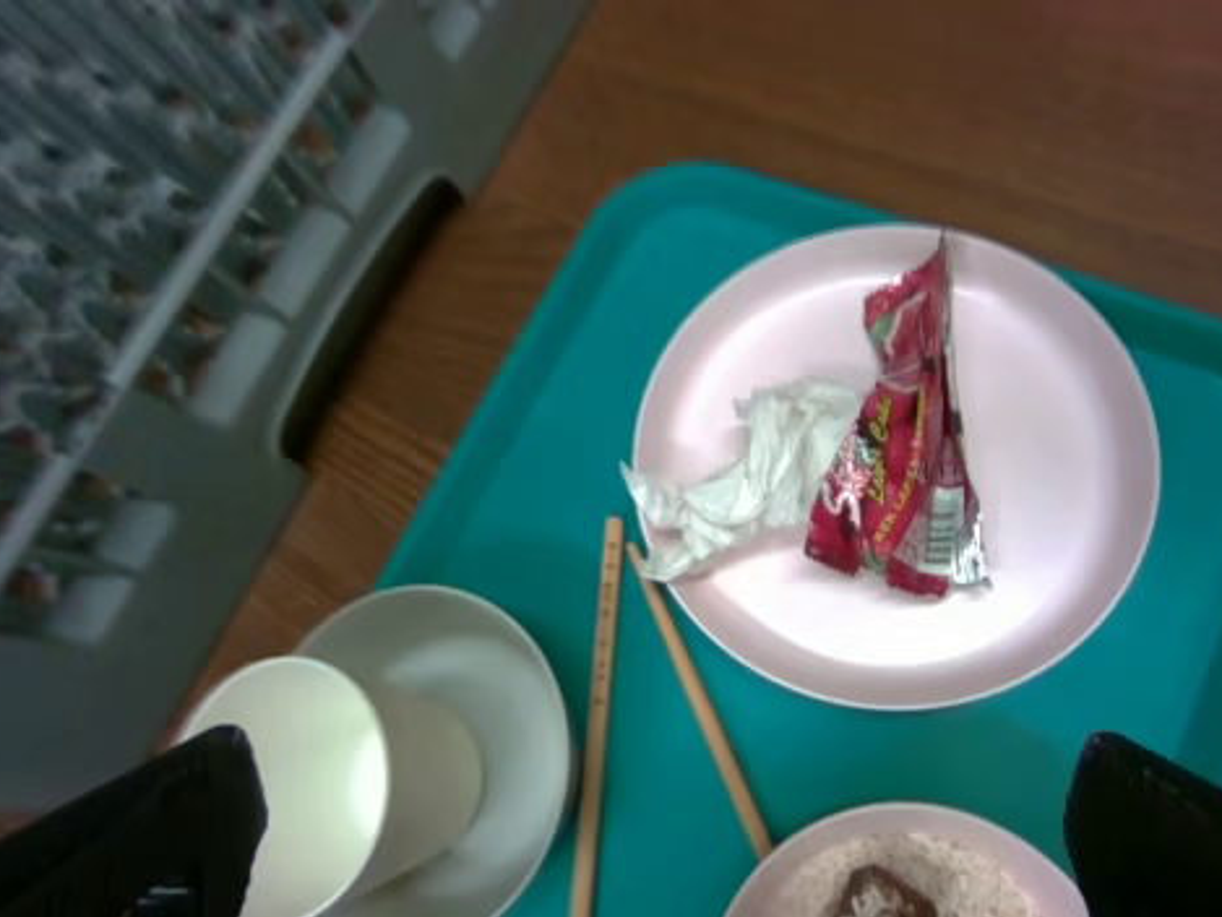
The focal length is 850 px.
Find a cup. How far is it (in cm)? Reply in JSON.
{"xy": [368, 759], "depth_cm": 24.6}
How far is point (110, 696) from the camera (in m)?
0.34
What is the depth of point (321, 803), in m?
0.25
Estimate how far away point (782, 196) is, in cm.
37.2
